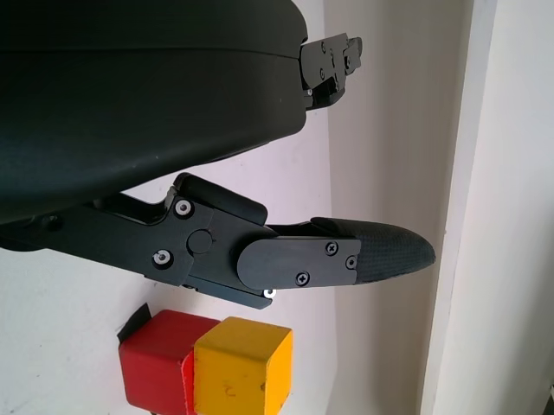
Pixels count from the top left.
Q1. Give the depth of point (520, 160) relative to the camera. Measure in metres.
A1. Around 0.514 metres

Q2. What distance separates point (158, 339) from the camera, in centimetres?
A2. Around 20.8 centimetres

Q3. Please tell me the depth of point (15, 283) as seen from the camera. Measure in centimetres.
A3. Around 14.8 centimetres

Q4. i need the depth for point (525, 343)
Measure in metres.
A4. Around 0.678 metres

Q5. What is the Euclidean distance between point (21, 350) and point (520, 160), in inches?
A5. Around 24.5 inches

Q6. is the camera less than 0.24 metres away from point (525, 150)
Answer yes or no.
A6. No

